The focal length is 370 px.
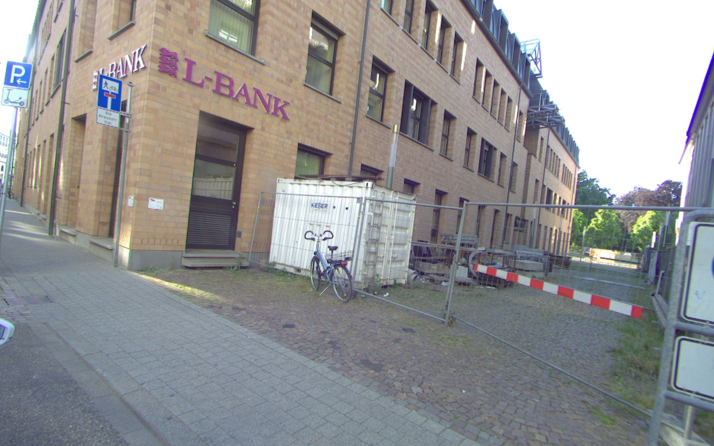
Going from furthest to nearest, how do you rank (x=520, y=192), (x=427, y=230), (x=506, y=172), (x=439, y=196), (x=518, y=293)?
1. (x=520, y=192)
2. (x=506, y=172)
3. (x=439, y=196)
4. (x=427, y=230)
5. (x=518, y=293)

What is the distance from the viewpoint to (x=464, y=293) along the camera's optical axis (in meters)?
9.49

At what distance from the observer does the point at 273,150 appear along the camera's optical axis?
1003 cm

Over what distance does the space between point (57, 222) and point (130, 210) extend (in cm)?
639

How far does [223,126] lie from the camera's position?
927cm

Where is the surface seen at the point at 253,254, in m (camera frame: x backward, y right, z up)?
(-9.90, -2.84, -0.56)

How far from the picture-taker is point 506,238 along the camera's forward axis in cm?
2866

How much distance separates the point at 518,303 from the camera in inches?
350

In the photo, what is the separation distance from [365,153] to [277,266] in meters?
5.58

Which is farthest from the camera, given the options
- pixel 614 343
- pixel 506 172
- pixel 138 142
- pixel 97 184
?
pixel 506 172

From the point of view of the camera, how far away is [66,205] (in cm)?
1119

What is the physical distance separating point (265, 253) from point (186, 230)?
2.25 metres

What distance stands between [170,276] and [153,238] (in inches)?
38.7

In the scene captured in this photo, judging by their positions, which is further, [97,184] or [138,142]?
[97,184]

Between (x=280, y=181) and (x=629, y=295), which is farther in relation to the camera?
(x=629, y=295)

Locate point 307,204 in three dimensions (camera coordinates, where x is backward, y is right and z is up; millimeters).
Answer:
(-9058, -1268, 678)

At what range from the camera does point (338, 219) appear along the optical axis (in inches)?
335

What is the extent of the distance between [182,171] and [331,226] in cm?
353

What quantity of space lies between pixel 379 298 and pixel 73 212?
10133mm

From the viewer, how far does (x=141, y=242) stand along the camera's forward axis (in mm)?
7734

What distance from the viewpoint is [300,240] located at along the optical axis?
30.1 feet

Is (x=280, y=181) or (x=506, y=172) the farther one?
(x=506, y=172)

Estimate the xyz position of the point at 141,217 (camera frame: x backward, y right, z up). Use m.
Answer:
(-7.68, -4.55, 0.31)
